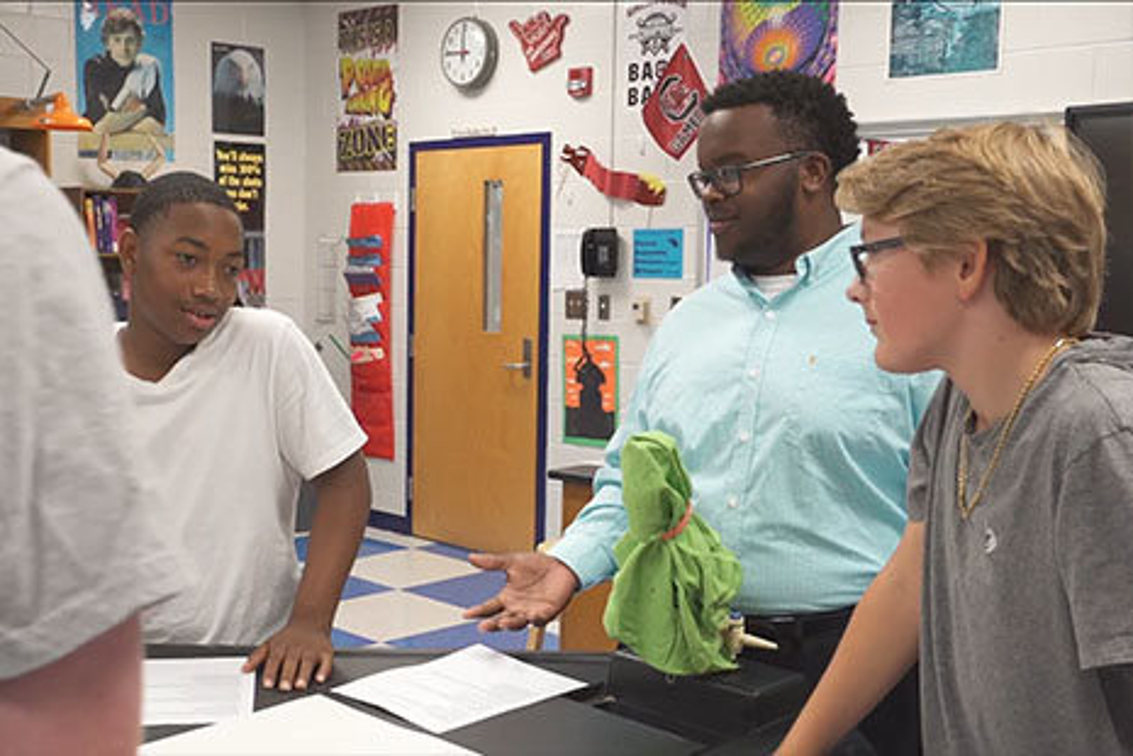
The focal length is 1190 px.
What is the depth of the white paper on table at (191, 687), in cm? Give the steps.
Edge pixels: (143, 692), (254, 689)
Actual span ≈ 13.9 cm
Span in pixels = √((254 − 143)² + (692 − 689)²) = 111 px
Distance = focal length × actual span / span in pixels = 1190 × 13.9 / 111 = 149.0 cm
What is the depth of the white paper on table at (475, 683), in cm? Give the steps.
Edge pixels: (332, 691), (587, 685)
Actual span ≈ 32.5 cm
Span in pixels = √((587 − 332)² + (691 − 685)²) = 255 px
Distance = focal length × actual span / span in pixels = 1190 × 32.5 / 255 = 151.7 cm
